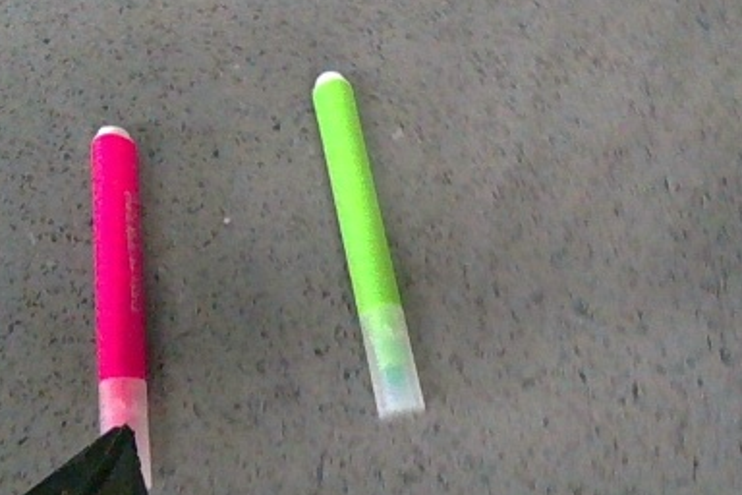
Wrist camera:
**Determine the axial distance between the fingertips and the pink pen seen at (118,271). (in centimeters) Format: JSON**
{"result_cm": 14.9}

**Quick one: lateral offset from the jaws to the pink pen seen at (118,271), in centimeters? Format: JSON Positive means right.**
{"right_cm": -9.6}

